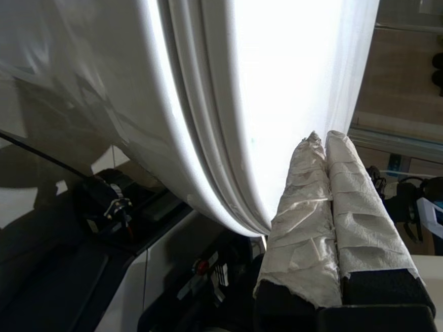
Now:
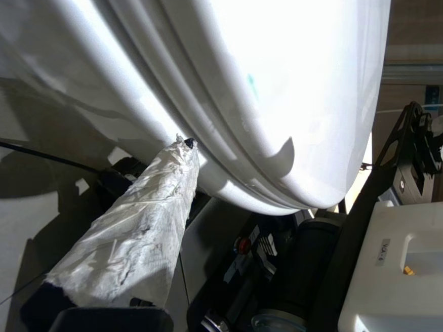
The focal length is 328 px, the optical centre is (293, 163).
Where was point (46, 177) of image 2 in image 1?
[32, 173]
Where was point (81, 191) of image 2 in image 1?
[59, 191]
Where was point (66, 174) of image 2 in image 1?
[50, 173]
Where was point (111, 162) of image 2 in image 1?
[93, 171]
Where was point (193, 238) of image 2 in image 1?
[160, 249]
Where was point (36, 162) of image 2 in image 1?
[27, 158]
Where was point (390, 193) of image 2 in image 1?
hidden
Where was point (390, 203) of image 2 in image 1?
hidden
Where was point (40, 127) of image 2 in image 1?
[40, 127]
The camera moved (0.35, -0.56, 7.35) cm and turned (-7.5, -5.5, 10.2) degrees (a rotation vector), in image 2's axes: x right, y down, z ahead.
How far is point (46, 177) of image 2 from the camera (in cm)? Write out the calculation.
In image 1: (32, 173)
Lens distortion: too large to triangulate
Estimated depth ≈ 47.0 cm
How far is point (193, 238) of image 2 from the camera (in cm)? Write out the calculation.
In image 1: (160, 249)
Lens distortion: small
Without the rotation = (160, 249) rotated by (7.5, 5.5, -10.2) degrees = (211, 221)
Disparity in x = 211 - 193 = 18 px
Pixels from centre = 211 - 293 = -82 px
Depth = (focal length × move right - pixels from centre × move ahead) / disparity = (328 × 0.35 - (-82) × 7.35) / 18 = (114.8 - (-602.7)) / 18 = 717.5 / 18 = 39.9 cm
